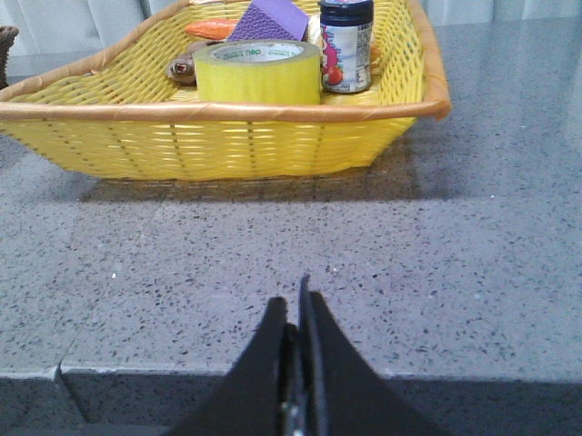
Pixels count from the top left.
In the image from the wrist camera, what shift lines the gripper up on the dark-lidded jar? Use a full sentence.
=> Centering the claw on the dark-lidded jar means moving it 5 centimetres to the right and 9 centimetres up.
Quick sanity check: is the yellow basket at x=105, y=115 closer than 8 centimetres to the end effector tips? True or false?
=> false
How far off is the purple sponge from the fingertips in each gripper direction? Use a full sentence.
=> Seen from the gripper's frame, the fingertips reach the purple sponge by moving 2 centimetres to the left, 9 centimetres up and 38 centimetres forward.
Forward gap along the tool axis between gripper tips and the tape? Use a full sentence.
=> Moving straight along its axis, the tool tip reaches the level of the tape after 27 centimetres.
